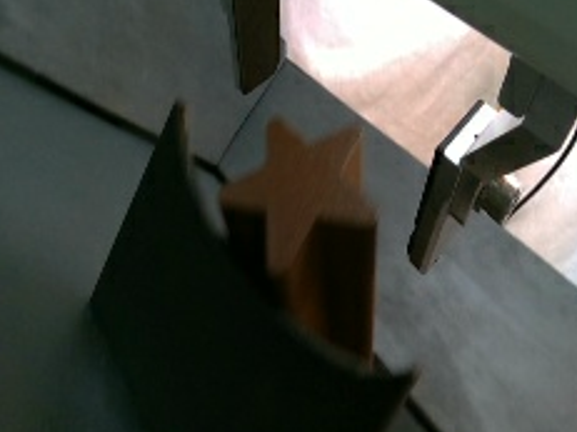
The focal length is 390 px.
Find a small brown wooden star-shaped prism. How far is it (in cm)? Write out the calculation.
Position in the image: (303, 223)
Edge pixels: (232, 237), (376, 242)
Size in pixels = √((376 − 232)² + (242 − 237)²) = 144 px
True size ≈ 4.9 cm
Depth = focal length × true size / size in pixels = 390 × 4.9 / 144 = 13.3 cm
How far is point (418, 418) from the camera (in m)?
0.31
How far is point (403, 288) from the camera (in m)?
0.37
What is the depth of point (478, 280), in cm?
37.5
